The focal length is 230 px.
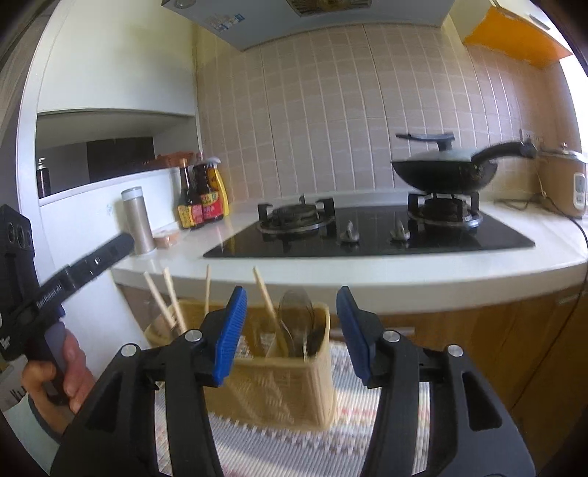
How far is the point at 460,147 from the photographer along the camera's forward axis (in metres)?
0.64

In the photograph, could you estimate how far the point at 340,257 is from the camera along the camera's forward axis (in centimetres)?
38.4

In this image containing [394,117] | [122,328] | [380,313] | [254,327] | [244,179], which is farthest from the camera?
[244,179]

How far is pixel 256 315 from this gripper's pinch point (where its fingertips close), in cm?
11.0

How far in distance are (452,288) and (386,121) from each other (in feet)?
2.25

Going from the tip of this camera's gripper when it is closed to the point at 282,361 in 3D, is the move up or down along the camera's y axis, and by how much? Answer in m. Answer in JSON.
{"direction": "down", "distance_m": 0.052}

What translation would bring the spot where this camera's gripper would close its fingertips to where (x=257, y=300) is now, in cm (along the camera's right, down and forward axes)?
(-5.8, 6.1, 21.8)

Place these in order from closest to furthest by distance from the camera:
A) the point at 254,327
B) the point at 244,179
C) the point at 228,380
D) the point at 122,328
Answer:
the point at 228,380, the point at 254,327, the point at 122,328, the point at 244,179

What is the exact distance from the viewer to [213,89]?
2.742 feet

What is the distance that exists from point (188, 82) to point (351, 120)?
2.532 feet

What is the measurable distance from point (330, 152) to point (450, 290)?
688 mm

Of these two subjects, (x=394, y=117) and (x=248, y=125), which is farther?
(x=248, y=125)

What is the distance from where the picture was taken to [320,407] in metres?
0.17

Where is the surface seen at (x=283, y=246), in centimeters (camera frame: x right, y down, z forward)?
(-2.0, 1.5, 47.5)

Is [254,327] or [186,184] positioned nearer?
[254,327]

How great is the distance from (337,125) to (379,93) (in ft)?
0.70

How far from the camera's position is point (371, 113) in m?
0.71

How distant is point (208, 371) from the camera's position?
6.4 centimetres

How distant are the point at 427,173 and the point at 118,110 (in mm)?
950

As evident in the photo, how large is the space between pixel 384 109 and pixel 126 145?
1.18 metres

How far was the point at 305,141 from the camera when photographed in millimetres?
818

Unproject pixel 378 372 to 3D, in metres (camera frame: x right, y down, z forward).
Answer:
(0.030, 0.046, 0.064)

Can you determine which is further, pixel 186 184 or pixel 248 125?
pixel 248 125

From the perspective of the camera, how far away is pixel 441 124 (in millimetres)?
634

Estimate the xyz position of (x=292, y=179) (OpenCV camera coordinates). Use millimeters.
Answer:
(-1, -239, 887)

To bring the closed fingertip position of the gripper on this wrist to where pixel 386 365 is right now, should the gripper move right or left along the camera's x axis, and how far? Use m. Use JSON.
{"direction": "right", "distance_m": 0.032}

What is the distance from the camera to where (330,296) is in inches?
12.14
